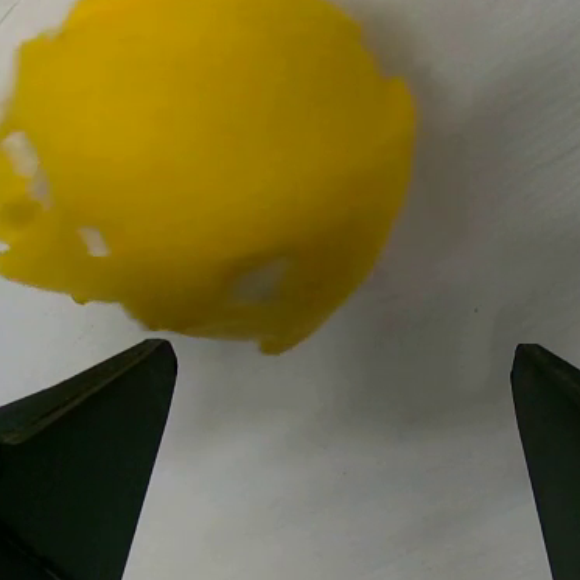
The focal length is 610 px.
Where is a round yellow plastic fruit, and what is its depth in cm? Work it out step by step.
Position in the image: (195, 142)
Endpoints: (12, 77), (396, 218)
Span in pixels = √((396 − 12)² + (218 − 77)²) = 409 px
Actual span ≈ 9.0 cm
Distance from the camera = focal length × actual span / span in pixels = 610 × 9.0 / 409 = 13.4 cm
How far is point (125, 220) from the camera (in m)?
0.13
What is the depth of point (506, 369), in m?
0.17
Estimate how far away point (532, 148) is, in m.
0.14
